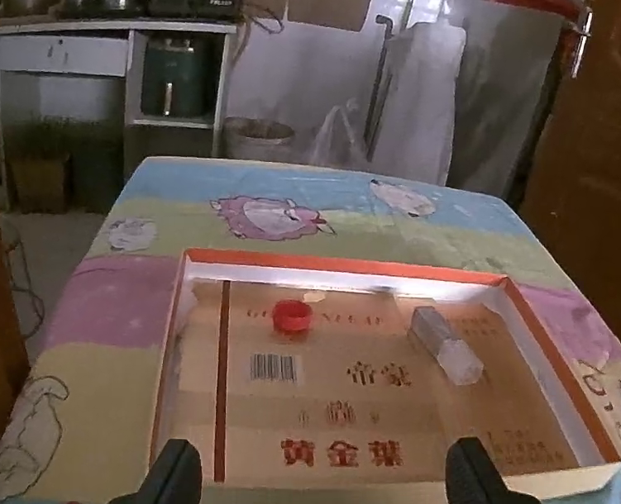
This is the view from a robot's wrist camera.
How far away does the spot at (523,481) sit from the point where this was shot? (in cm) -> 25.5 centimeters
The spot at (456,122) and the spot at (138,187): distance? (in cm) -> 144.4 centimeters
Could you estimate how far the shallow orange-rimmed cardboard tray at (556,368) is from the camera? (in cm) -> 36.0 centimeters
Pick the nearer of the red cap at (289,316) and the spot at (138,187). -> the red cap at (289,316)
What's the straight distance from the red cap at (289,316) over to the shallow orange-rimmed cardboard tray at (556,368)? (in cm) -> 21.5 centimeters
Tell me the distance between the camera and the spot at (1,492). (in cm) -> 21.9 centimeters
